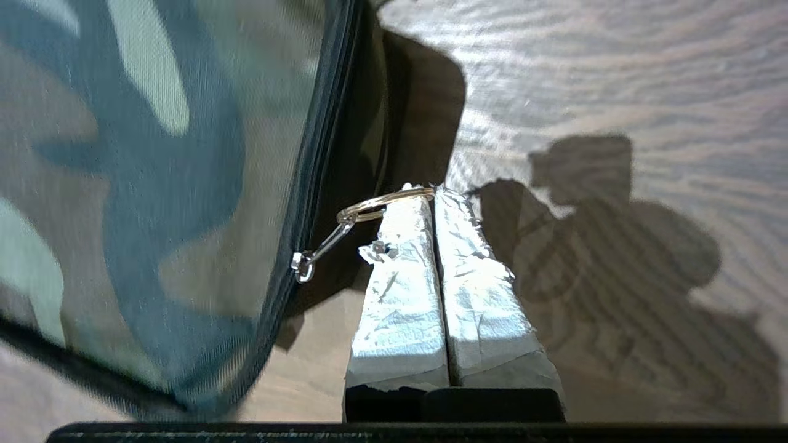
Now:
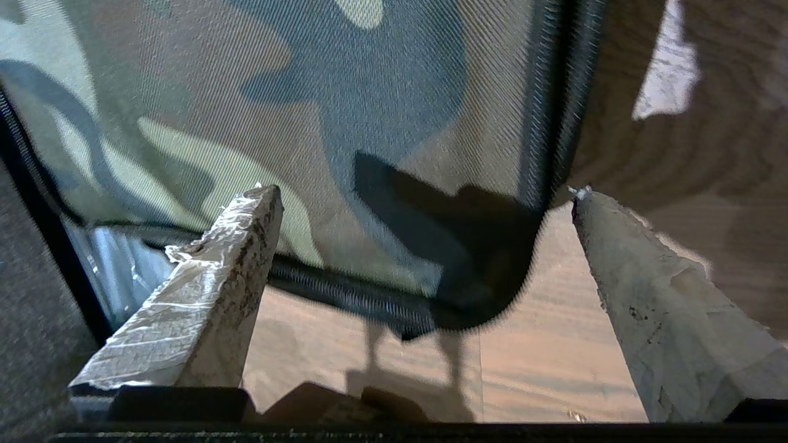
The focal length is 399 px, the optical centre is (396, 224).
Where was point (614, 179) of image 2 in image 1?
hidden
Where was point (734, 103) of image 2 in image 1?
hidden
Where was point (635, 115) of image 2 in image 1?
hidden
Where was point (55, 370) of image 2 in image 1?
out of view
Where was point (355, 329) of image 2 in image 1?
hidden
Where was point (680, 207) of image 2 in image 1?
hidden
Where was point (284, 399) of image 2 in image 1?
out of view
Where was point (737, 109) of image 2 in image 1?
hidden
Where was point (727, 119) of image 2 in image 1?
hidden
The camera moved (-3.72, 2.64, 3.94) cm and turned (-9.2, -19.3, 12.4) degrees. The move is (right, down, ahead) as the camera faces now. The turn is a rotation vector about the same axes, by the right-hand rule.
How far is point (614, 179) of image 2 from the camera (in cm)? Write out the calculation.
Match in image 1: hidden, so can't triangulate
Depth by eye ≈ 26.7 cm
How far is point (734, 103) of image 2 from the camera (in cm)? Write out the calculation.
Match in image 1: hidden, so can't triangulate
Depth by eye ≈ 22.2 cm
